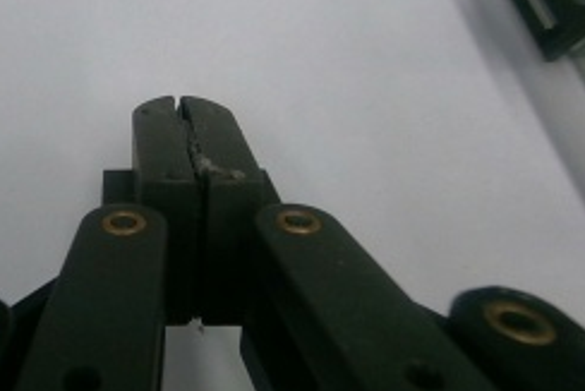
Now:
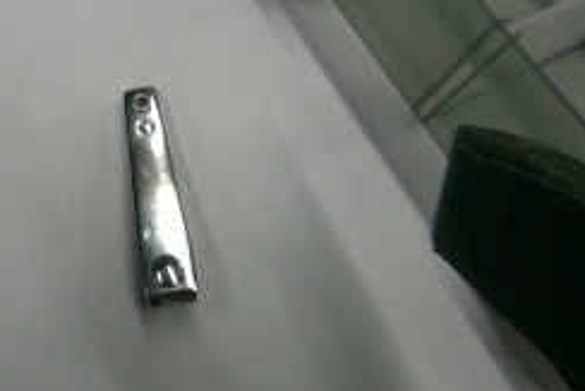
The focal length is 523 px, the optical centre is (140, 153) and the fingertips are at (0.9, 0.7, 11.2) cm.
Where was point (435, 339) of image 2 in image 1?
out of view
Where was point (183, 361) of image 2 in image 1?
out of view
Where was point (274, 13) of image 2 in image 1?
[504, 74]
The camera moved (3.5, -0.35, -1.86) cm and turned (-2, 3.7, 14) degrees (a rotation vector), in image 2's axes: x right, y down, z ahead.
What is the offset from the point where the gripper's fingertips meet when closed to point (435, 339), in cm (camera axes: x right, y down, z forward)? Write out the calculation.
Match in image 1: out of view, so can't triangulate
Depth ≈ 11.9 cm
Right of the camera = (x - centre x) × depth / focal length = (435 - 140) × 11.9 / 523 = 6.7 cm
Down from the camera = (y - centre y) × depth / focal length = (339 - 153) × 11.9 / 523 = 4.2 cm
From the fingertips = (right, down, depth) - fingertips = (6.7, 4.2, 11.9) - (0.9, 0.7, 11.2) = (5.8, 3.5, 0.7) cm
If I closed now, would that point be between the fingertips? no
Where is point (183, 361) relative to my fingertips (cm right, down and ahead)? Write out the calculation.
Match in image 1: out of view, so can't triangulate
Depth ≈ 12.0 cm
Right of the camera = (x - centre x) × depth / focal length = (183 - 140) × 12.0 / 523 = 1.0 cm
Down from the camera = (y - centre y) × depth / focal length = (361 - 153) × 12.0 / 523 = 4.8 cm
From the fingertips = (right, down, depth) - fingertips = (1.0, 4.8, 12.0) - (0.9, 0.7, 11.2) = (0.1, 4.1, 0.8) cm
If I closed now, would that point be between the fingertips? no
